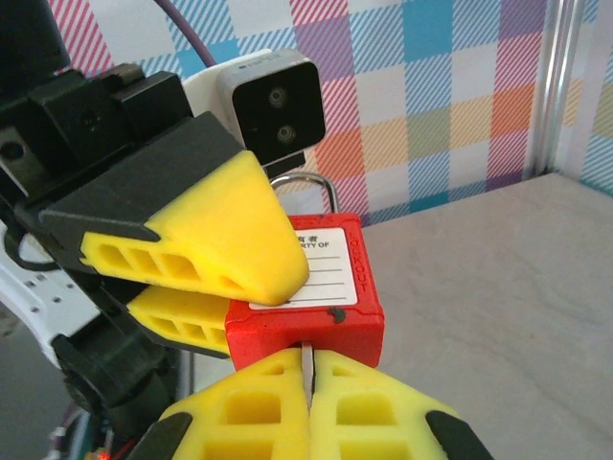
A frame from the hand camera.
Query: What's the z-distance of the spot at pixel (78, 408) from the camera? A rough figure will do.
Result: 45 cm
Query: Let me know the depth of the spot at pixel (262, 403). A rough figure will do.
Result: 7 cm
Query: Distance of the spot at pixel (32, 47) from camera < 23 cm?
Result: yes
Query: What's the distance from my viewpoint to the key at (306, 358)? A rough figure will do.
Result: 8 cm
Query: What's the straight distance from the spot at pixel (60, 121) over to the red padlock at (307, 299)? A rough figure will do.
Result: 9 cm
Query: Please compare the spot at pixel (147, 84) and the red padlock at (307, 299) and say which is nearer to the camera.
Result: the red padlock at (307, 299)
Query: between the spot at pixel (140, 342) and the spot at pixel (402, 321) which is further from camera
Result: the spot at pixel (402, 321)
